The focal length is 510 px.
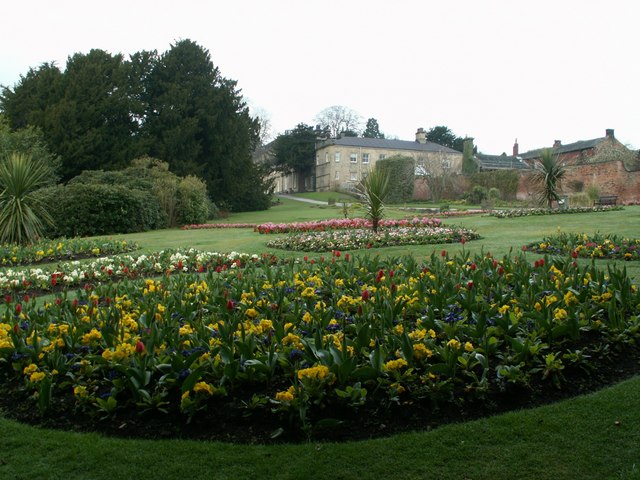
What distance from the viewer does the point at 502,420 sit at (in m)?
2.86

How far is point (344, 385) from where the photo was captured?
3045mm

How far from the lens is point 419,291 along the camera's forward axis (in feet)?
15.2

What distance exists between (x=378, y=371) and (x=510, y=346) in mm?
1150

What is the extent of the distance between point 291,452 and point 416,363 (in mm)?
1057

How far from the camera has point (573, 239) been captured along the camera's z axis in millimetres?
8820

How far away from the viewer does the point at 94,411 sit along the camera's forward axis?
3002 millimetres

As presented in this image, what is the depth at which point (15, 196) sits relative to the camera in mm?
10914

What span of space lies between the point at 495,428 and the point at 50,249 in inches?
400

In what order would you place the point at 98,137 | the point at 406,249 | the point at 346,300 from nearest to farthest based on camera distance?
1. the point at 346,300
2. the point at 406,249
3. the point at 98,137

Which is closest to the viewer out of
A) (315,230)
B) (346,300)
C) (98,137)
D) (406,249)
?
(346,300)

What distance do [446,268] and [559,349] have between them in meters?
2.34

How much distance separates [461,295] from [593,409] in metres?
1.68

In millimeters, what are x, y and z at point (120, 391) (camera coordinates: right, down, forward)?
(-1207, 917, 3111)

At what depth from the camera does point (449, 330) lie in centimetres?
361

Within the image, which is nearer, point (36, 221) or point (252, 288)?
point (252, 288)

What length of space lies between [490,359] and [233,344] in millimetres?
1740

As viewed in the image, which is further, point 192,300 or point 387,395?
point 192,300

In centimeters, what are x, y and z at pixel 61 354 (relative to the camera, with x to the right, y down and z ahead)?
(-177, 78, 351)

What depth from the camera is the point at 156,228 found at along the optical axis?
73.2ft

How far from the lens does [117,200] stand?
19.6 meters

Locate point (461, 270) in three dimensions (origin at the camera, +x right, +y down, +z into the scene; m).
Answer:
(1.55, 0.33, 5.63)

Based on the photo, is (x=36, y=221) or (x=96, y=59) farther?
(x=96, y=59)
